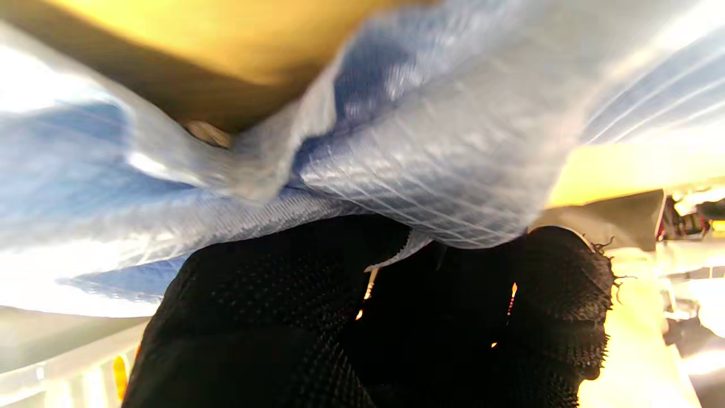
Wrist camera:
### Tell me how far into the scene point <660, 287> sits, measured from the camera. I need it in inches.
20.6 in, roughly.

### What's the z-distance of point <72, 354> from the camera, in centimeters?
It's 14.7 cm away.

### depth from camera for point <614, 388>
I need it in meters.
Roughly 0.480 m.

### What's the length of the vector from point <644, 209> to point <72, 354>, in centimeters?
It's about 75.4 cm.

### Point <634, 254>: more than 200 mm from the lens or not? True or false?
True.

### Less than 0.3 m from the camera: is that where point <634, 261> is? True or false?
False.

